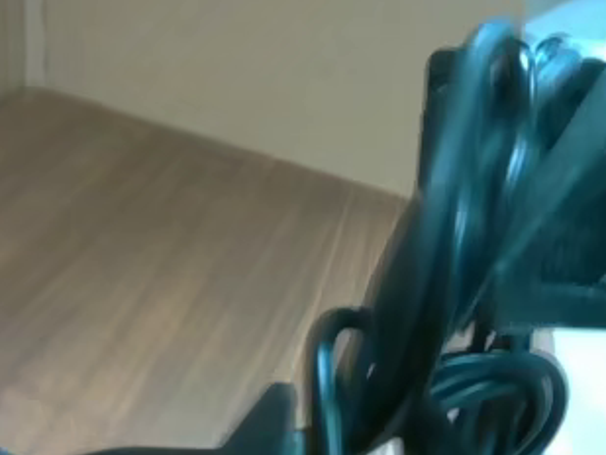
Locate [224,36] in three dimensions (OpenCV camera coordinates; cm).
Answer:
(-10.6, -26.0, 86.1)

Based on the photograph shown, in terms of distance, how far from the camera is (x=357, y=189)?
918 millimetres

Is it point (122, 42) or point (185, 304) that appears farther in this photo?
point (122, 42)

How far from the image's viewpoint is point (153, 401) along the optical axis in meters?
0.579

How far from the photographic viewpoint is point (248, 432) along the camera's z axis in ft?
0.251

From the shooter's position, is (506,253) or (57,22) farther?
(57,22)

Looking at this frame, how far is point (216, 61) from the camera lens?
34.77 inches

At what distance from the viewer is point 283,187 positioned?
0.886 metres

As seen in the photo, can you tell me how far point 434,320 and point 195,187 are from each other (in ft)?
2.512

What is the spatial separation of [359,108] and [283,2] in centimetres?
17.2

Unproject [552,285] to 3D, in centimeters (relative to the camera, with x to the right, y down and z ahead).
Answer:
(5.8, 1.4, 14.6)

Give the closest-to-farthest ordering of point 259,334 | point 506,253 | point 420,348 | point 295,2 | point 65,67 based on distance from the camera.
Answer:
point 420,348 → point 506,253 → point 259,334 → point 295,2 → point 65,67

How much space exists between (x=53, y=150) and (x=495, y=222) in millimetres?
823

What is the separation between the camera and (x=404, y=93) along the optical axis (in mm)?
832

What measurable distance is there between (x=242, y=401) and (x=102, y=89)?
1.858 feet

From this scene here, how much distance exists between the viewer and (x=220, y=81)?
35.33 inches

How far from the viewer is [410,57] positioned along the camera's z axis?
2.639ft

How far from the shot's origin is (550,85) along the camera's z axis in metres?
0.143

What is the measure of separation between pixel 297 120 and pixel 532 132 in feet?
2.554

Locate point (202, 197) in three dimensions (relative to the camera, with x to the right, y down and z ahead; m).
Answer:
(-0.127, -0.040, 0.831)

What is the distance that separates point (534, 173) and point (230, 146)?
837 millimetres

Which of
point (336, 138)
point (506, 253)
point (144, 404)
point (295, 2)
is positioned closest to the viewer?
point (506, 253)

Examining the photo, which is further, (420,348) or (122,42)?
(122,42)
